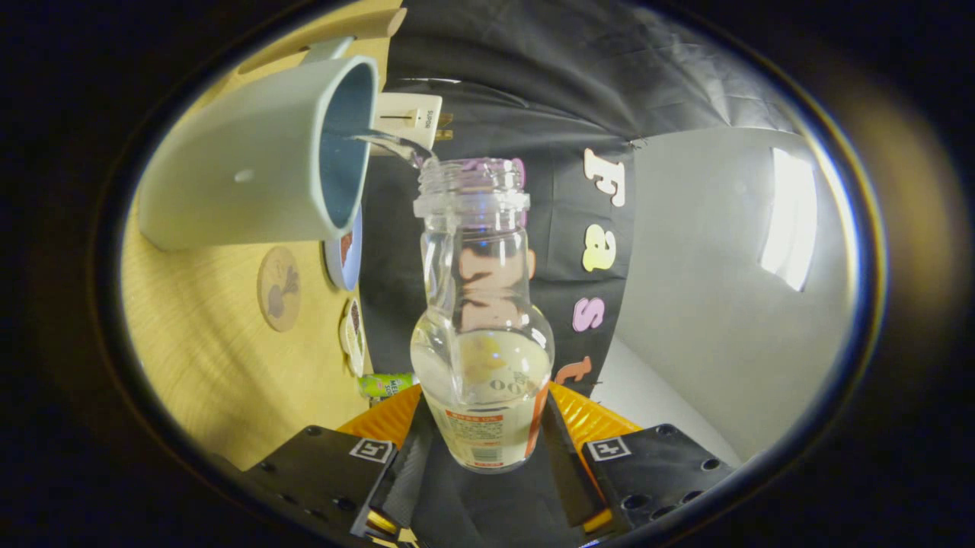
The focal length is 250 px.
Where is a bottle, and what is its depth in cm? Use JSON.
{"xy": [482, 348], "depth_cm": 8.6}
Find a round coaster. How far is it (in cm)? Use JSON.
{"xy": [279, 286], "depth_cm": 14.6}
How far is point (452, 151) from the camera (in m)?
0.756
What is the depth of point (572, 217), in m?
1.060
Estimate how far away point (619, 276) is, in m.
1.308
